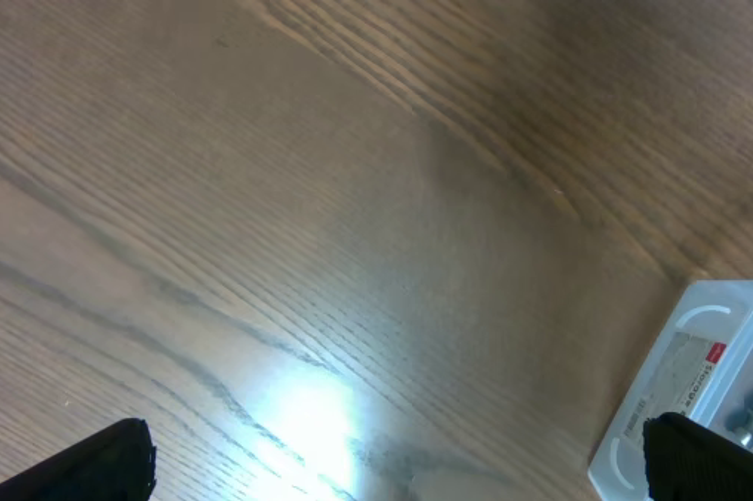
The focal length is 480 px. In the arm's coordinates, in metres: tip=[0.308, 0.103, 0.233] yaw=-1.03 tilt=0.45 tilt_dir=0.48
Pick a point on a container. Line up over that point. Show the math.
Container: at (724, 365)
Where the gripper would land: (403, 314)
Error right in the image: about 0.166 m
Error up in the image: about -0.017 m
Image right, in the arm's axes = (cos(yaw), sin(yaw)) = (cos(-1.03), sin(-1.03)) = (0.515, -0.857)
Image up, in the arm's axes = (-sin(yaw), cos(yaw)) = (0.857, 0.515)
Move = error right * image right + error up * image up = 0.166 * (0.515, -0.857) + (-0.017) * (0.857, 0.515) = (0.071, -0.151) m
New position = tip + move = (0.308, 0.103) + (0.071, -0.151) = (0.379, -0.048) m
Distance to move = sqrt(0.071^2 + (-0.151)^2) = 0.167 m
Lined up to begin with (within 0.02 m)? 0.167 >= 0.02, so no
